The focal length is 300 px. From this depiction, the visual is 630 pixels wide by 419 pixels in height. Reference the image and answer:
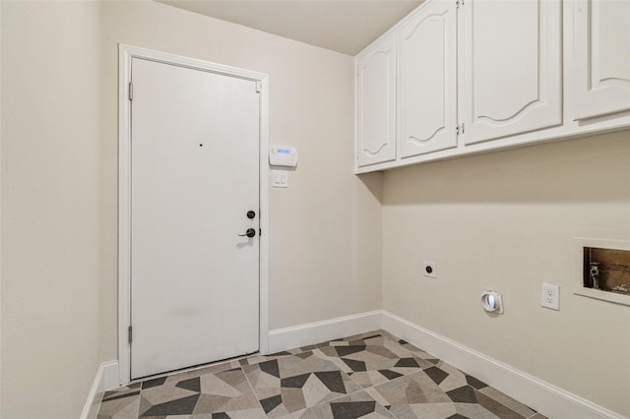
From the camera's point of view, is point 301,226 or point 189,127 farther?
point 301,226

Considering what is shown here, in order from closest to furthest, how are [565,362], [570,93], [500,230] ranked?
[570,93], [565,362], [500,230]

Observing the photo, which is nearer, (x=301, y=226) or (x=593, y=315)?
(x=593, y=315)

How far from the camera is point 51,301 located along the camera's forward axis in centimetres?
98

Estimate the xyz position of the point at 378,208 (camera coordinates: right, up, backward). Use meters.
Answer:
(0.59, 0.01, -2.74)

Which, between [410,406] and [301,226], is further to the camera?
[301,226]

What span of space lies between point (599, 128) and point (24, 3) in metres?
1.97

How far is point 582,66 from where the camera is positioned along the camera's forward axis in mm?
1203

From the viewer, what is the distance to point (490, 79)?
5.05 feet

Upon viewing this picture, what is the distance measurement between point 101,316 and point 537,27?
278 centimetres

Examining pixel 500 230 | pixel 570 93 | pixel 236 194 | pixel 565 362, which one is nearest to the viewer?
pixel 570 93

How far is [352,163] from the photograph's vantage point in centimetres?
264

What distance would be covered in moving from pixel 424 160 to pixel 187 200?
5.30 feet

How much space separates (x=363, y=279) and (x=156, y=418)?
5.79 feet

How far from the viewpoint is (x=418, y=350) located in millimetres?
2244

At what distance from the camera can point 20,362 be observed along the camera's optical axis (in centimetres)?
76

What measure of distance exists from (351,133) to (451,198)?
3.38ft

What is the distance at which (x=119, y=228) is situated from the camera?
71.9 inches

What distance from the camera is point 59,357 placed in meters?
1.04

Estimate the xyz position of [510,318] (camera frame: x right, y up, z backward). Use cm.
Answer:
(114, -63, -172)

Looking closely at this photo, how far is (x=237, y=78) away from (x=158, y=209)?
42.8 inches

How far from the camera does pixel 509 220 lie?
173 cm

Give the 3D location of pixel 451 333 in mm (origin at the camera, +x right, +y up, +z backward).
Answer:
(954, -871, -2064)
